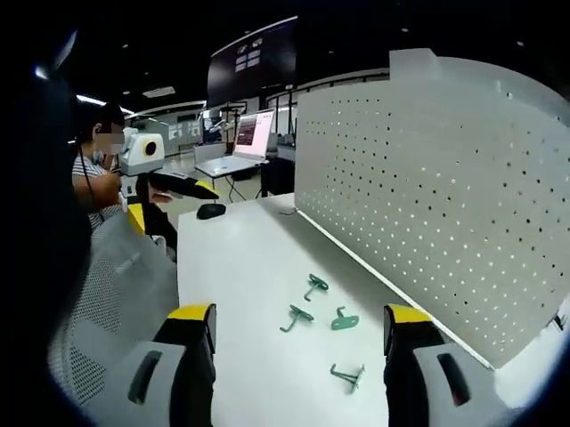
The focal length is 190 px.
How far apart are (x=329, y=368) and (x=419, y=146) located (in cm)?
34.1

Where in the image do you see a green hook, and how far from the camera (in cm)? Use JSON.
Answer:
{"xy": [314, 285], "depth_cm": 33.6}

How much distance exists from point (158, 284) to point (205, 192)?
222mm

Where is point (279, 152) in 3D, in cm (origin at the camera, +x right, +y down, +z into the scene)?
(-28.6, -112.8, 306.1)

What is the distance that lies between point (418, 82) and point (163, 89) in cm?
585.7

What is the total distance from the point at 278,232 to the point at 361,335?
33.5 cm

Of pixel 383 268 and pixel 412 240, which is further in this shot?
pixel 383 268

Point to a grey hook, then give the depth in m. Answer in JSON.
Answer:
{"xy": [347, 375], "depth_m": 0.175}

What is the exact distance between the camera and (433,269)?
0.775 ft

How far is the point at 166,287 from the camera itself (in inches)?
11.34

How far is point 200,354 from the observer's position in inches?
2.37

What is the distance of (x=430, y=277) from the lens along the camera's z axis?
241mm

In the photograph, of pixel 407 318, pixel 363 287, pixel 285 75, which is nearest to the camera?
pixel 407 318

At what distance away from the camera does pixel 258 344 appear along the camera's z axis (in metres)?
0.221

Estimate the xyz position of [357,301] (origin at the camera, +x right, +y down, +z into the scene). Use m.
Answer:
(0.109, 0.147, 0.300)

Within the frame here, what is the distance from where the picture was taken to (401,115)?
0.762 feet

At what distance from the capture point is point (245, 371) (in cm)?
18.0

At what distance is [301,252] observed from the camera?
16.80 inches

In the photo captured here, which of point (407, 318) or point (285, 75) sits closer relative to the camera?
point (407, 318)
